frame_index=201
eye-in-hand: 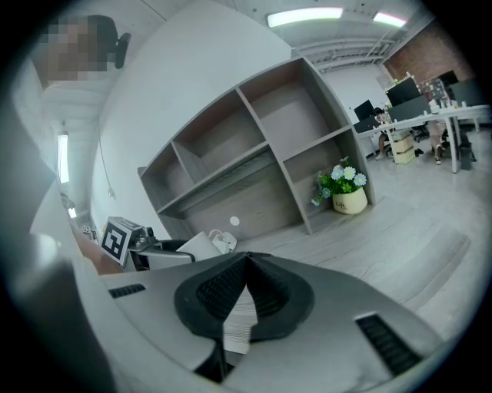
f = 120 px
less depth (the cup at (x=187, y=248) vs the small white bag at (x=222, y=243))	The cup
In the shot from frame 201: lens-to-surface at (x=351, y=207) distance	31.6 centimetres
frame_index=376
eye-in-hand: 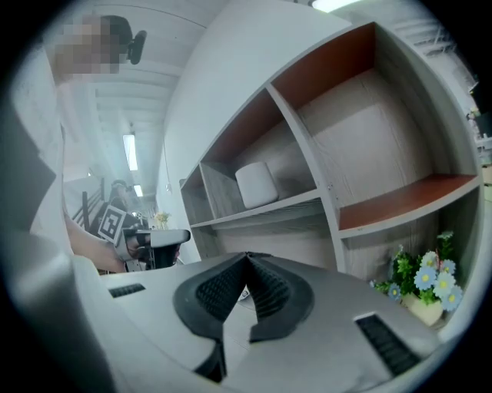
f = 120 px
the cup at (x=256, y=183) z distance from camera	25.2 centimetres
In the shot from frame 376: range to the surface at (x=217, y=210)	37.1 centimetres
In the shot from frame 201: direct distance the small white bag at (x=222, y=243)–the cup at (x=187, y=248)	33.9 centimetres
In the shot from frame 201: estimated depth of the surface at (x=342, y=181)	30.0 centimetres
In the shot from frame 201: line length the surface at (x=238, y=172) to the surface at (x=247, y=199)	12.6 centimetres
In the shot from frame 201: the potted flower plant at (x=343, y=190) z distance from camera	32.4 centimetres
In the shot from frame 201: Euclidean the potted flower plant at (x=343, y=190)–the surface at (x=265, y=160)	30.8 centimetres
